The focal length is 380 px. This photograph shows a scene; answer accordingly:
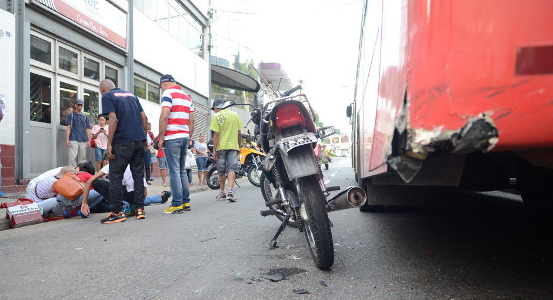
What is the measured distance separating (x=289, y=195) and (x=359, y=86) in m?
2.95

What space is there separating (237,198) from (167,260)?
4293 millimetres

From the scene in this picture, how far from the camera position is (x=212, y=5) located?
2291 cm

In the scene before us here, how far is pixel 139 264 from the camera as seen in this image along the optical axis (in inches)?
110

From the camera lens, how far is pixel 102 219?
4793mm

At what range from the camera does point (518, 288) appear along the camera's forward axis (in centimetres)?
202

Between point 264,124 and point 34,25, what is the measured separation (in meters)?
7.31

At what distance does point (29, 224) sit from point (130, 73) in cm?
797

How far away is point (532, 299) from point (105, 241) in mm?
3438

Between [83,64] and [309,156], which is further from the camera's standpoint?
[83,64]

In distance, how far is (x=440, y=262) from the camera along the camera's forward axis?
8.39ft

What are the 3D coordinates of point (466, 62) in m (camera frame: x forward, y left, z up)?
(1.28, -0.65, 0.30)

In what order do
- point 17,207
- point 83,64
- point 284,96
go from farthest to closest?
point 83,64, point 17,207, point 284,96

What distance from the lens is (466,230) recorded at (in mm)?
3516

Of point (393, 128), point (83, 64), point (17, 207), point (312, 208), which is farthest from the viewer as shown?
point (83, 64)

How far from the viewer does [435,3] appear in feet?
4.31

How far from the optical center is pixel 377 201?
3.39m

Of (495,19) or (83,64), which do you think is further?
(83,64)

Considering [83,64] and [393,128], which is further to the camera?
[83,64]

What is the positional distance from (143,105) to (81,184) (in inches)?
315

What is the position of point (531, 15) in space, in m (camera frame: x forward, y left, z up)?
(1.24, -0.84, 0.44)

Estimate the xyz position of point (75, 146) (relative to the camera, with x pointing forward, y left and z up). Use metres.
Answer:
(8.45, 4.52, 0.07)

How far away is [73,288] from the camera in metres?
2.32
